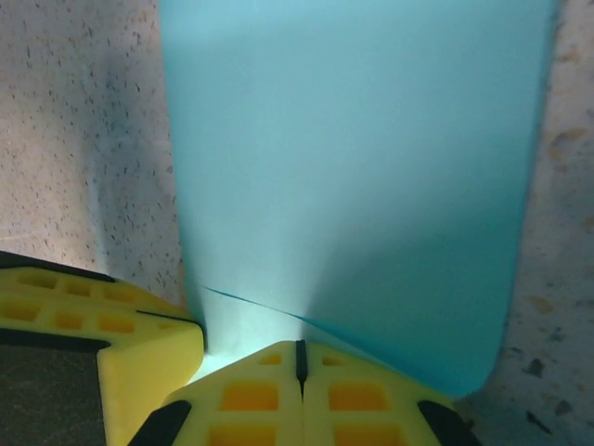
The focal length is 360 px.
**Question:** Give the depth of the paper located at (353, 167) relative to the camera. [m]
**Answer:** 0.077 m.

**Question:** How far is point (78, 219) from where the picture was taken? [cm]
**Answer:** 17.9 cm.

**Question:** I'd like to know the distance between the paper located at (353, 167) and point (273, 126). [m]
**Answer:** 0.025 m.

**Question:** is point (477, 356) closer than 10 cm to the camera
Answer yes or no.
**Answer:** Yes.

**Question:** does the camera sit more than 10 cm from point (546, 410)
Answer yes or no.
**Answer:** No.

